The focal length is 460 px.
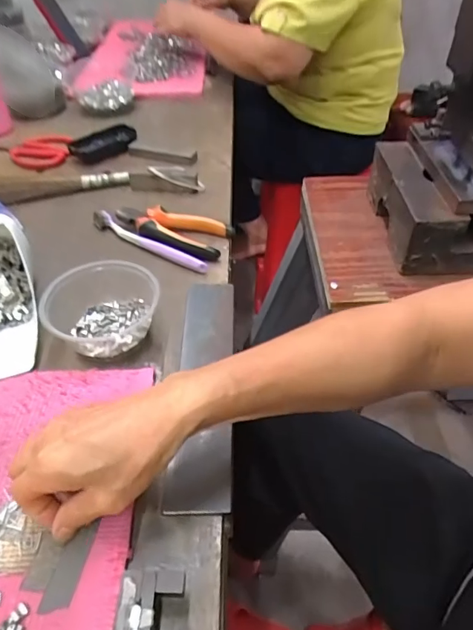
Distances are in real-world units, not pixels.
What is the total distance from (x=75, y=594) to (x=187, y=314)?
0.259m

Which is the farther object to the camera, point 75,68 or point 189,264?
point 75,68

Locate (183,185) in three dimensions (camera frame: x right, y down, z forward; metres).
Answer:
(-0.075, -0.183, 0.647)

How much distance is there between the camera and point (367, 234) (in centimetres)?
63.1

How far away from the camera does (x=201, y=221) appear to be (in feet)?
1.883

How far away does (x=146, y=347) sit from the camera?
44.9cm

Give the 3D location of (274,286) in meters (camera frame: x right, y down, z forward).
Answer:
(0.078, -0.058, 0.931)

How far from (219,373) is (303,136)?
97.8 centimetres

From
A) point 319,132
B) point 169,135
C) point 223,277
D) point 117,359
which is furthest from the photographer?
point 319,132

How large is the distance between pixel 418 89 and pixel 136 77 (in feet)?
3.609

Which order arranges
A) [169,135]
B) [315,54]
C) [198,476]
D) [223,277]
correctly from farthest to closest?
[315,54] > [169,135] > [223,277] > [198,476]

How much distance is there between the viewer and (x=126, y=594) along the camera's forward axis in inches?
10.74

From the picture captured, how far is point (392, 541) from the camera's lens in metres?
0.517

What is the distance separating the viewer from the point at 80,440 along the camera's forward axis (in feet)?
0.921

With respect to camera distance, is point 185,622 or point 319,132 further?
point 319,132

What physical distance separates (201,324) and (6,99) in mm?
646

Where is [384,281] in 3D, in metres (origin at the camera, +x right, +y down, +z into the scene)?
(0.182, -0.041, 0.563)

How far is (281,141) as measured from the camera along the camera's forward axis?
1.124 metres

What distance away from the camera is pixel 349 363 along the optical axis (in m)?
0.323

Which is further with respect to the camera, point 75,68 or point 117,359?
point 75,68

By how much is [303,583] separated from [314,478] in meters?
0.522

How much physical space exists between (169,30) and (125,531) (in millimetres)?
1126

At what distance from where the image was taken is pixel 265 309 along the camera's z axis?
3.155 feet
